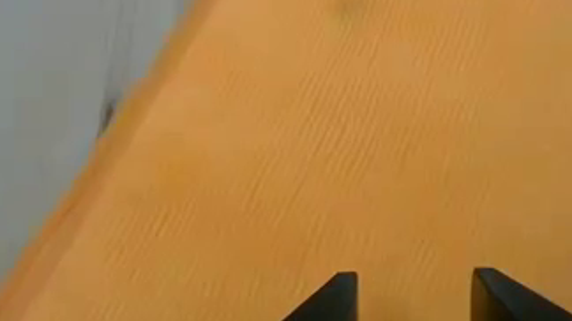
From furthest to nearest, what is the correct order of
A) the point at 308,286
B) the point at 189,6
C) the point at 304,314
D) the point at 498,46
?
the point at 189,6 → the point at 498,46 → the point at 308,286 → the point at 304,314

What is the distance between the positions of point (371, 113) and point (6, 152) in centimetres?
10.7

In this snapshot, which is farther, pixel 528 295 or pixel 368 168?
pixel 368 168

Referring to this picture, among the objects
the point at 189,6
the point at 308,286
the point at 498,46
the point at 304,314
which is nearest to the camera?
the point at 304,314

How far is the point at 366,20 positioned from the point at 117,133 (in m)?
0.079

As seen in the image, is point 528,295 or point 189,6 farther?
point 189,6

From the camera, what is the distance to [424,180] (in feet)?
0.462

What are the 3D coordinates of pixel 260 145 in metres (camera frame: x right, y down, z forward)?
(-0.006, -0.004, 0.156)

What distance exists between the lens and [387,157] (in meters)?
0.146

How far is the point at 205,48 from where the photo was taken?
177mm

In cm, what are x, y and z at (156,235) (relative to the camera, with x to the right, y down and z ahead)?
(-3.2, 1.9, 14.9)

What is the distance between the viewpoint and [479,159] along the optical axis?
14.1 cm

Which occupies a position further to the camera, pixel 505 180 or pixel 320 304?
pixel 505 180

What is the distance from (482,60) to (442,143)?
0.030 m

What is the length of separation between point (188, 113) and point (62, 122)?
0.041m

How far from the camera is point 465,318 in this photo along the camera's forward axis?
122 millimetres

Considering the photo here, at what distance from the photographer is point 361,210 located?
0.460 feet

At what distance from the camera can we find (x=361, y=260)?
0.439ft

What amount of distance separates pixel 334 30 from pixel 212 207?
2.52 inches

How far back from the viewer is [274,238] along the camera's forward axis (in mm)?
141

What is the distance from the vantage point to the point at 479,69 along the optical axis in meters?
0.155

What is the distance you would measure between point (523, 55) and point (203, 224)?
98 millimetres

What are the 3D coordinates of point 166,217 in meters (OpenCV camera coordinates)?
(-0.030, 0.015, 0.151)
